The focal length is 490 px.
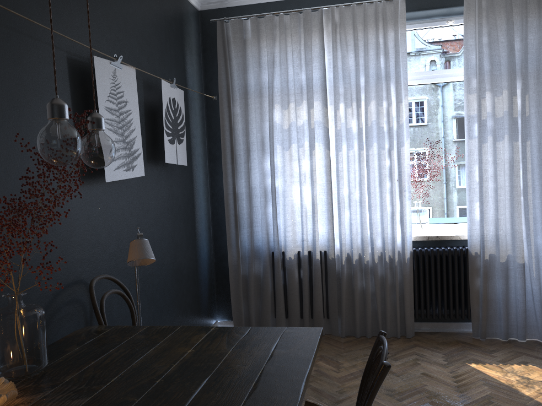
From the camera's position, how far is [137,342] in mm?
2002

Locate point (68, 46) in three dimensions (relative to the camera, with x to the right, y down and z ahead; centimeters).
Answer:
(-103, -79, 250)

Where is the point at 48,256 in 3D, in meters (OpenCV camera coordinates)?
(-1.03, 0.25, 2.26)

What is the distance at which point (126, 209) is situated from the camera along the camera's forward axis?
300cm

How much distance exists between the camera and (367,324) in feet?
13.5

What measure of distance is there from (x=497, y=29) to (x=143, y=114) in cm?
277

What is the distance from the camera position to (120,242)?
9.56ft

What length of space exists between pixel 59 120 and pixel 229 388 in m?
0.93

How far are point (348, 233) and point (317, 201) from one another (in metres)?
0.39

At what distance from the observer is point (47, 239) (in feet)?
7.43

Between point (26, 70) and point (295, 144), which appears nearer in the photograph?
point (26, 70)

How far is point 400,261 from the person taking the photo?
4.08 m

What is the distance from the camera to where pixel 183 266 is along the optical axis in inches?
152

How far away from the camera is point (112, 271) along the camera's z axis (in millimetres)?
2808

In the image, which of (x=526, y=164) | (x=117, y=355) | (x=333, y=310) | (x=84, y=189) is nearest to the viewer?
(x=117, y=355)

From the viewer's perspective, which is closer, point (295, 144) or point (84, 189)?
point (84, 189)

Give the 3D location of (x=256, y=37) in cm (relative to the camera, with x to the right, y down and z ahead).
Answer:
(-13, -141, 420)

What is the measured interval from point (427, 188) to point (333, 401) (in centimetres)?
219

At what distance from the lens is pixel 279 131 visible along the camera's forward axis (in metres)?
4.24

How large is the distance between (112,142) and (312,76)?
284cm

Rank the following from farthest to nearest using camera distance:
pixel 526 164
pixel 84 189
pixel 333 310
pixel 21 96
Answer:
pixel 333 310
pixel 526 164
pixel 84 189
pixel 21 96

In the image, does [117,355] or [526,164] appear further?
[526,164]

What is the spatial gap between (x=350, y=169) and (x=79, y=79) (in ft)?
7.42
